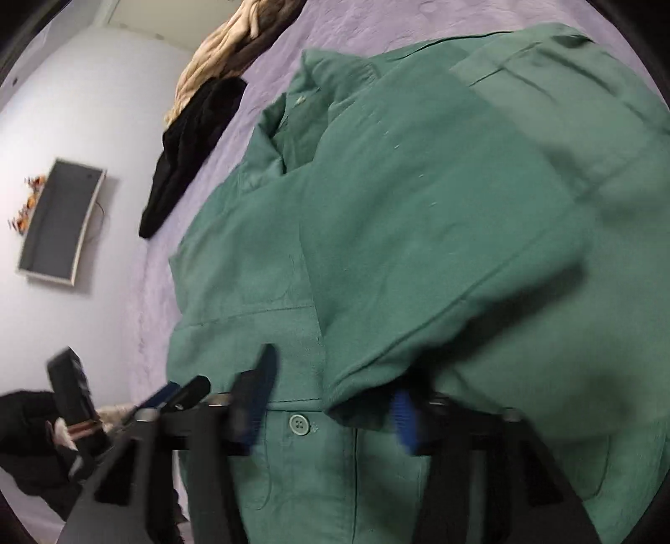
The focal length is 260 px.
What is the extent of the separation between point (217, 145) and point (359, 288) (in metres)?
0.394

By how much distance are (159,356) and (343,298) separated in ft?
1.367

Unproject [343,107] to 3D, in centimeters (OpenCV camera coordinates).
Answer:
(1.1, -13.2, 15.8)

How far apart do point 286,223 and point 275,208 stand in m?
0.018

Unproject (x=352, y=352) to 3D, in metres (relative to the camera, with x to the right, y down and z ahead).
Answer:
(0.009, 0.024, 0.091)

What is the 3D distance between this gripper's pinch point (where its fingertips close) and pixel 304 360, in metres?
0.028

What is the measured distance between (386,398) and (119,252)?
5.361ft

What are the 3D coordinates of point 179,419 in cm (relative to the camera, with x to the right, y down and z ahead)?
(-5.3, 4.8, 7.2)

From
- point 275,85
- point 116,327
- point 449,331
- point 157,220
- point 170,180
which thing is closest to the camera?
point 449,331

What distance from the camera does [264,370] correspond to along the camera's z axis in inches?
3.95

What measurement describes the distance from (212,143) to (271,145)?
0.809 ft

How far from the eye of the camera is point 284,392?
156 mm

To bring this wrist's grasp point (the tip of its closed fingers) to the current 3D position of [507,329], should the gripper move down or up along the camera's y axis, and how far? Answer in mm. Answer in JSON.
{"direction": "up", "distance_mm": 20}

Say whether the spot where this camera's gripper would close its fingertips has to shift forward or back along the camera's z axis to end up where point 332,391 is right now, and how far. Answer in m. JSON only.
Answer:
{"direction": "back", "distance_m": 0.036}

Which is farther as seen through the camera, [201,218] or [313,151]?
[201,218]

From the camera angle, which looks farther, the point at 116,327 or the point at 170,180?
the point at 116,327

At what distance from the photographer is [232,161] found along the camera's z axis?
284 millimetres

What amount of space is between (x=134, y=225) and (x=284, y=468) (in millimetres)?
1650

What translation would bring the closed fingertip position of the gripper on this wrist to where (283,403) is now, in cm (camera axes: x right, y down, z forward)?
(-3.1, 4.1, 2.6)

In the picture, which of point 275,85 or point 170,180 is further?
point 170,180

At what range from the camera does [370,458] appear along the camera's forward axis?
0.358 ft

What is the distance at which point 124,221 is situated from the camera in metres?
1.162

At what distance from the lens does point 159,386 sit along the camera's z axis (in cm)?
36.2

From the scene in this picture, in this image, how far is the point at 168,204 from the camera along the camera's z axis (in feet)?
1.516

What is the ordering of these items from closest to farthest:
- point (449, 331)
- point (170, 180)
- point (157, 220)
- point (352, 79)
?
point (449, 331) → point (352, 79) → point (170, 180) → point (157, 220)

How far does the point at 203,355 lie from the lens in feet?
0.746

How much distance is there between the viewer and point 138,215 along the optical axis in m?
1.239
